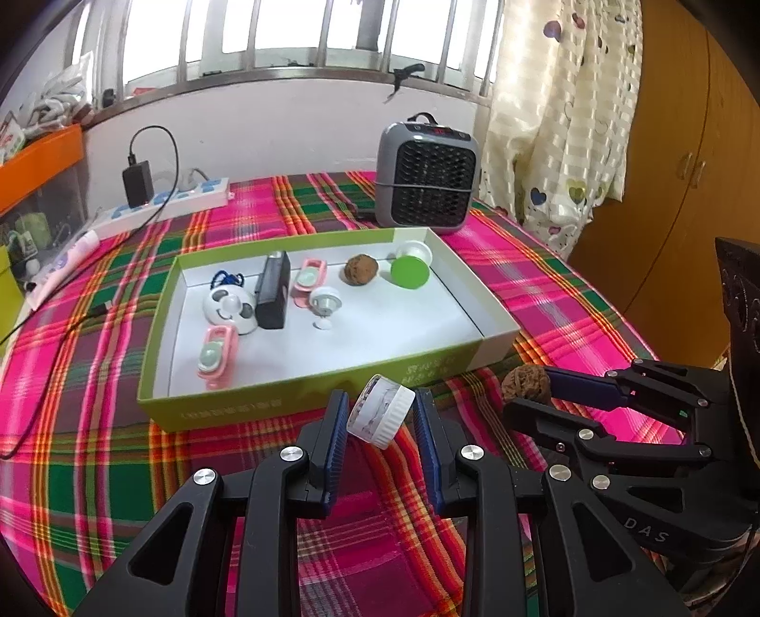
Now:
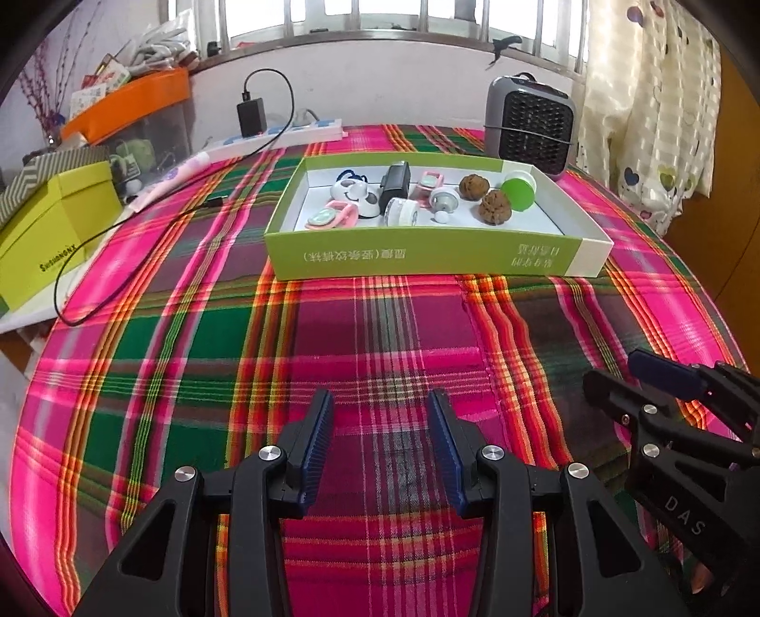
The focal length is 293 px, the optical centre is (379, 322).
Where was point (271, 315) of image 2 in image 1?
[169, 475]
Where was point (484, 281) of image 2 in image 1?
hidden
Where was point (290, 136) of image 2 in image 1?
[175, 205]
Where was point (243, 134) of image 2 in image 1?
[130, 204]
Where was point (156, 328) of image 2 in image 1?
[73, 480]
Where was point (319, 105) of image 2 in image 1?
[209, 158]
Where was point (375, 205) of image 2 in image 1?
[252, 319]
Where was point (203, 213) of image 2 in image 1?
[90, 323]
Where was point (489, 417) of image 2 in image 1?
[390, 559]
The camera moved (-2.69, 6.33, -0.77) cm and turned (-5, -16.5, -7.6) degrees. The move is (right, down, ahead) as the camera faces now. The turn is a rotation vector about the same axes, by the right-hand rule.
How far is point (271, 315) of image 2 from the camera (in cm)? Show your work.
In image 1: (169, 475)
Lens distortion: too large to triangulate
Depth by eye ≈ 15.9 cm
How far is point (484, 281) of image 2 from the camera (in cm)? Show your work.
In image 1: hidden, so can't triangulate
Depth by eye ≈ 17.4 cm
